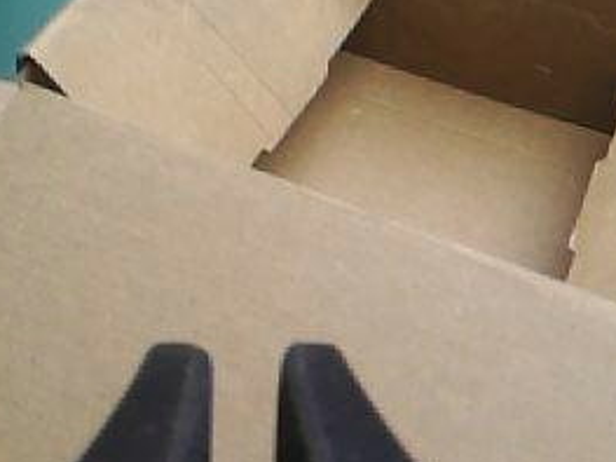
Q1. Is it the case that the point at (422, 123) is closer to the camera than the point at (160, 402)? (yes/no)
A1. no

Q2. Roughly how far is the tray at (446, 141) from the point at (486, 233) in the actual scene? Answer in inches.
A2. 2.2in

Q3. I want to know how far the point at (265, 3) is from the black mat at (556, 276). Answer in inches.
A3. black mat not visible

